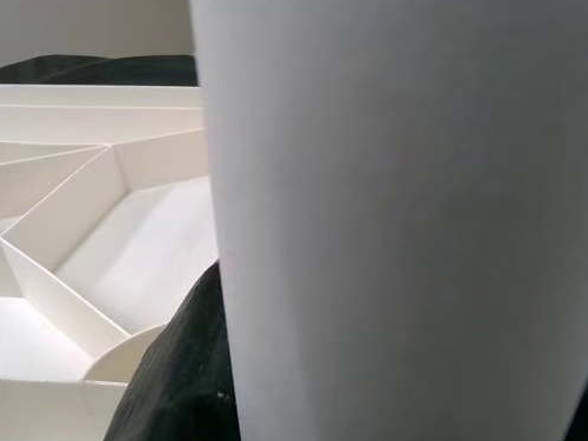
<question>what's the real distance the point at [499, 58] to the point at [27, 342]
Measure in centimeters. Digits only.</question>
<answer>25.4</answer>
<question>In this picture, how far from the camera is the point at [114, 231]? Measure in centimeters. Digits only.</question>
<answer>31.1</answer>
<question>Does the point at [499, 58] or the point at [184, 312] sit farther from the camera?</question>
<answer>point at [184, 312]</answer>
